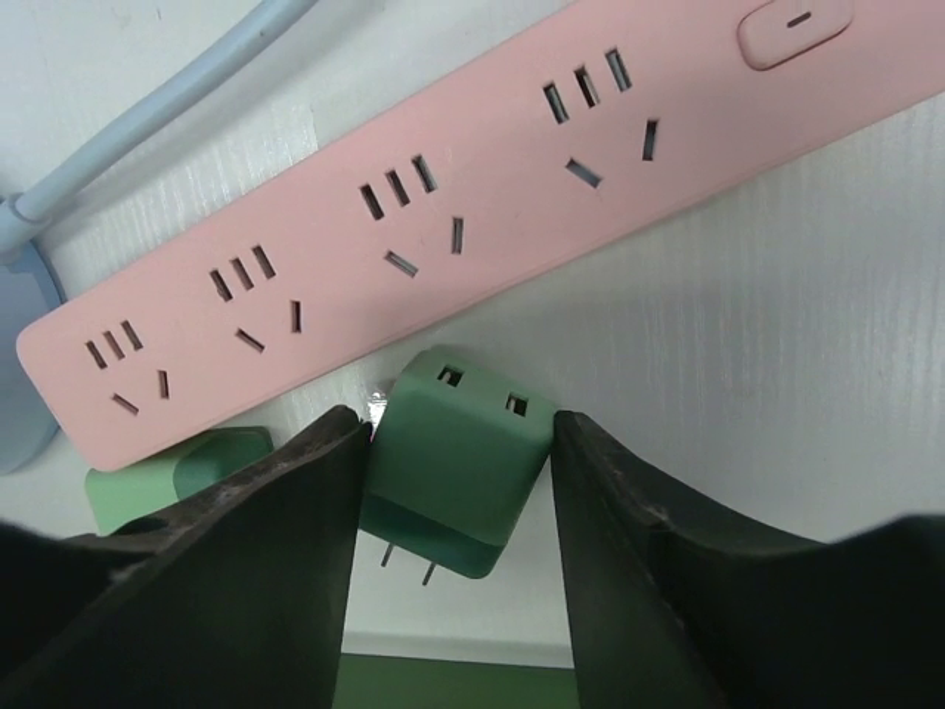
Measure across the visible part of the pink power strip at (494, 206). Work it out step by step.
True size ~ 4.3 cm
Edge pixels: (437, 82), (527, 278)
Apparent size = sqrt((527 - 437)**2 + (278 - 82)**2) = 216 px
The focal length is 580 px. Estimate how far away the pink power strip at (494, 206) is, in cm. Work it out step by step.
Distance from the camera = focal length * true size / apparent size = 580 * 4.3 / 216 = 11.5 cm
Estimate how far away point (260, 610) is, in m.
0.08
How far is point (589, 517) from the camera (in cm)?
10.9
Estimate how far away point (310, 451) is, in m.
0.11
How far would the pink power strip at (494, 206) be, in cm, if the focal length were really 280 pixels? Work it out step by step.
Distance from the camera = focal length * true size / apparent size = 280 * 4.3 / 216 = 5.6 cm
